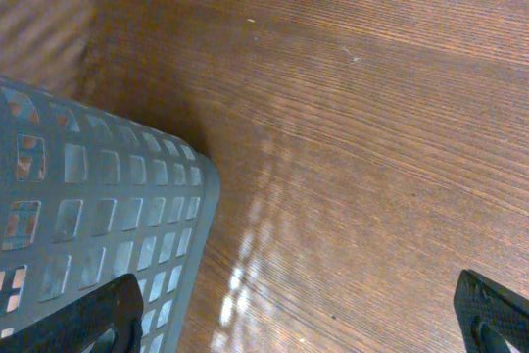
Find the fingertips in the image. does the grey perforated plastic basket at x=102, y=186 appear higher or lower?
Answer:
Higher.
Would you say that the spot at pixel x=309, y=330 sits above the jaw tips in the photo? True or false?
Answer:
False.
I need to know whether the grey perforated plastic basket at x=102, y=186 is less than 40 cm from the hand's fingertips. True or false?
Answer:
True.
